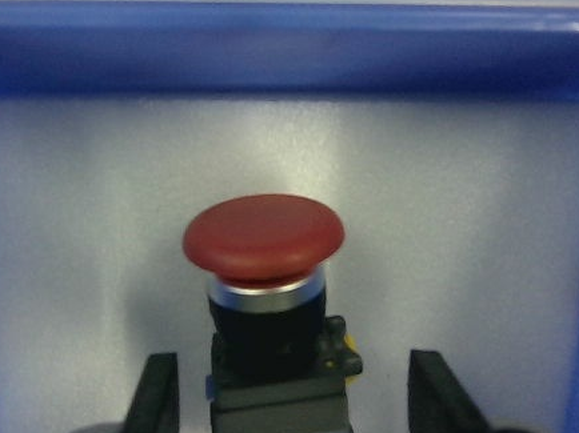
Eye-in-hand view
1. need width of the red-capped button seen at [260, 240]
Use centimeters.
4 centimeters
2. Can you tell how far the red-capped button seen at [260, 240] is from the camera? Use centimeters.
14 centimeters
